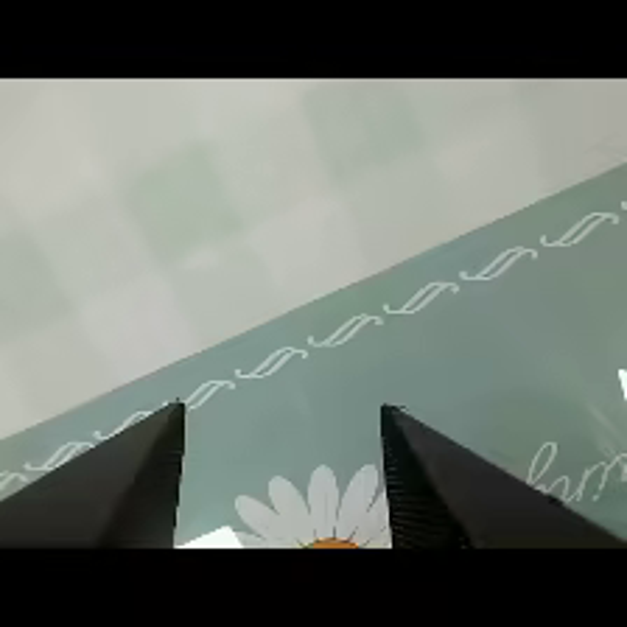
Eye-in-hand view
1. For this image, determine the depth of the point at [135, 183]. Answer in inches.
10.4 inches
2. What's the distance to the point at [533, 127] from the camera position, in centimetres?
26.4 centimetres
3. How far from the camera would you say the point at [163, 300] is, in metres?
0.281 metres
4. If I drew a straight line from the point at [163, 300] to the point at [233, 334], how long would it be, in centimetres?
3.3 centimetres
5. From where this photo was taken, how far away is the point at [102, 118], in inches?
10.0 inches
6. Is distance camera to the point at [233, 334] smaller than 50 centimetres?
Yep
